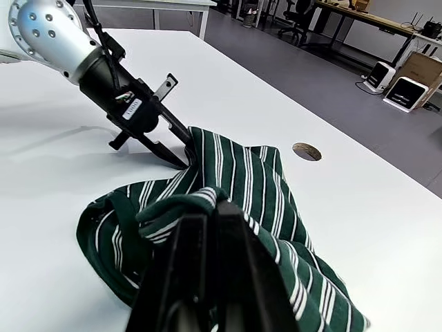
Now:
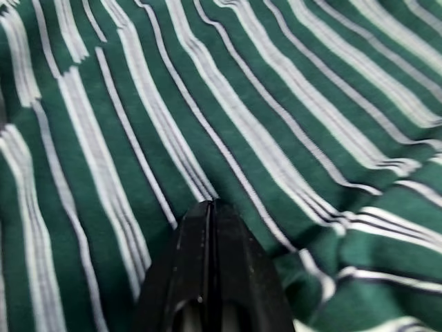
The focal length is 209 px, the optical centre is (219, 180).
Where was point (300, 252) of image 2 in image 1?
moved
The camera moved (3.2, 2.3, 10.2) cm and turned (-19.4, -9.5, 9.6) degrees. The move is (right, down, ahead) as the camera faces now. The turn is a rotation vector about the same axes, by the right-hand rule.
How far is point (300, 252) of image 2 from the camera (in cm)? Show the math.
Same point in image 1: it moved, so can't triangulate
Depth ≈ 7.9 cm
